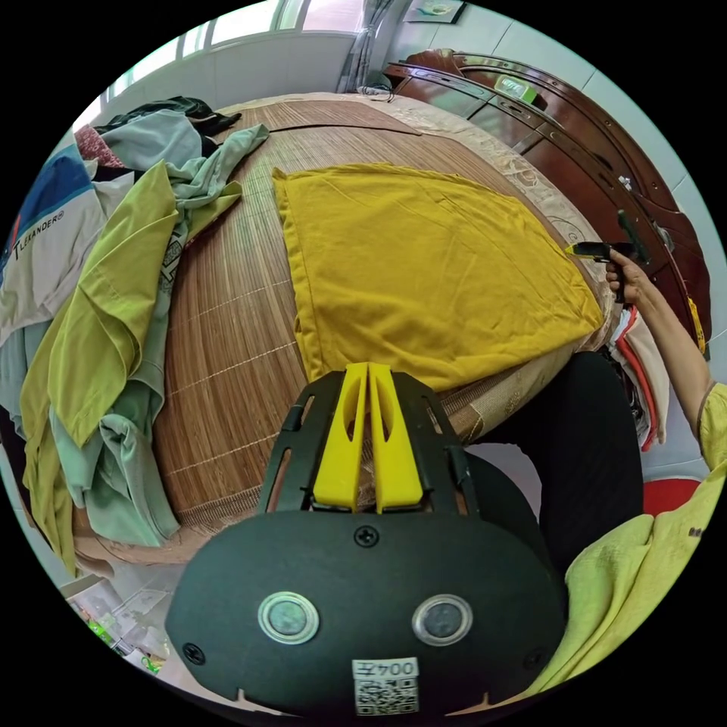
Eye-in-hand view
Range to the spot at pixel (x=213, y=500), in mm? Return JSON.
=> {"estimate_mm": 145}
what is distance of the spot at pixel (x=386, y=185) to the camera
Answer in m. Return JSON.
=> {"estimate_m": 0.299}
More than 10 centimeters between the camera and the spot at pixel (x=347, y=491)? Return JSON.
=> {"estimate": false}
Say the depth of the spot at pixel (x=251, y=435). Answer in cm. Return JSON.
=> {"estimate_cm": 17.3}
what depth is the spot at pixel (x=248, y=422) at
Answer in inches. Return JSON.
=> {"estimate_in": 6.9}
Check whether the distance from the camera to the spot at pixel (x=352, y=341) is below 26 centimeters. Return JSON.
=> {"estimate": true}
